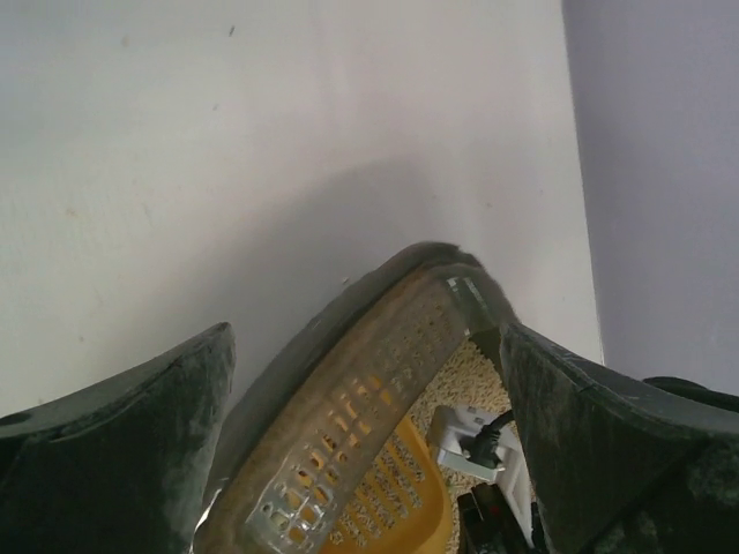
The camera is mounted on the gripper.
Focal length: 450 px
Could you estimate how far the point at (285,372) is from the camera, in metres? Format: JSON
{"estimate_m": 0.230}
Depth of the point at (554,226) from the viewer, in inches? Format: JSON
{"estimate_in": 19.4}
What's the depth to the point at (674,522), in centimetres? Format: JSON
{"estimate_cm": 6.7}
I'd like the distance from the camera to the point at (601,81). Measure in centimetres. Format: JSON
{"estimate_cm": 56.9}
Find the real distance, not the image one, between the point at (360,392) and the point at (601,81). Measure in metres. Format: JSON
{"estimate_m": 0.547}
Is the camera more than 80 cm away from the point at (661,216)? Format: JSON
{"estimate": false}
